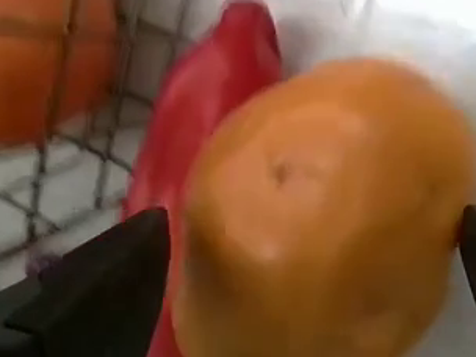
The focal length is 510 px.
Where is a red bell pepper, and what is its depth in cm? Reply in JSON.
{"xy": [229, 68], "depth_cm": 14.3}
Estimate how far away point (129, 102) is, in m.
0.190
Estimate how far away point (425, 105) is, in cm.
10.6
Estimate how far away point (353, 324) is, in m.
0.099
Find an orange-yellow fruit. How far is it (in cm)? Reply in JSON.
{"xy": [334, 177], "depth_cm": 9.6}
